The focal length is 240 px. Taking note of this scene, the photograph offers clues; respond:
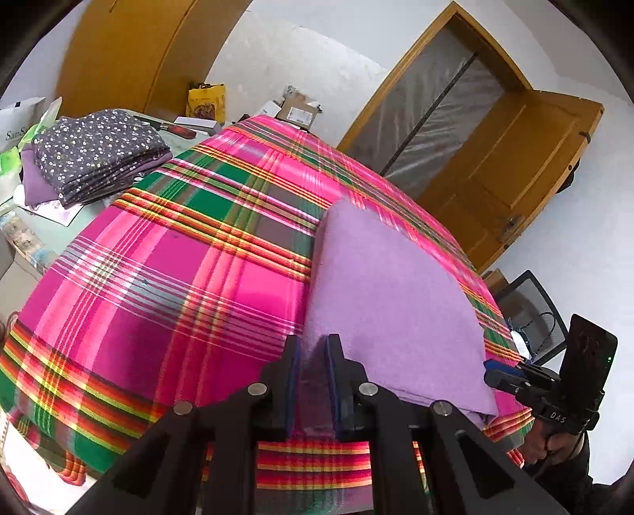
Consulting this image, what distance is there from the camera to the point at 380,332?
0.143 metres

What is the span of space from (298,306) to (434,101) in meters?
1.925

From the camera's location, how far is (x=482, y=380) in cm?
17.7

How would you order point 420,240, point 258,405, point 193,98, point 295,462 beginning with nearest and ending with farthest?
point 258,405 → point 295,462 → point 420,240 → point 193,98

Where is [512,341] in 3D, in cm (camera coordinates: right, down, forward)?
(49.8, 15.8, 44.6)

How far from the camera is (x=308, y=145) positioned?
51.3 cm

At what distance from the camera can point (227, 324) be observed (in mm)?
130

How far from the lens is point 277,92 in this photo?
1.085 metres

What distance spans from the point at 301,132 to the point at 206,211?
524 mm

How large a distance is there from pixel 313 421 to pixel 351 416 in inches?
2.11

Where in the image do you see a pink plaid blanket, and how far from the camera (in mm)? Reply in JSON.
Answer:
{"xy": [167, 262], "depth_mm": 133}

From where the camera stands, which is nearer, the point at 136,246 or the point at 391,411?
the point at 391,411

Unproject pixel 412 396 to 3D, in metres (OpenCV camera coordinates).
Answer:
(0.063, 0.077, 0.136)

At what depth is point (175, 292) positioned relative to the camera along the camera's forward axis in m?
0.123

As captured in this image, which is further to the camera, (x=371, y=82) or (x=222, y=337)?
(x=371, y=82)

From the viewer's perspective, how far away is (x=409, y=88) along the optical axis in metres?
1.218

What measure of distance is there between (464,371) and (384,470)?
0.173 meters

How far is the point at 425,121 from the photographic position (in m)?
1.385
